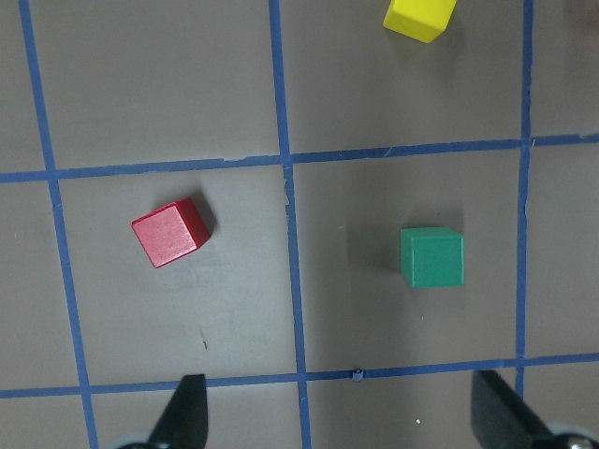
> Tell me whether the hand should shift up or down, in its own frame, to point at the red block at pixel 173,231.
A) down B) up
B
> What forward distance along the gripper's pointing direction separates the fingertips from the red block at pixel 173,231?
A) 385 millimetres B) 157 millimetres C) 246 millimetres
C
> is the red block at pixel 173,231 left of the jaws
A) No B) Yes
B
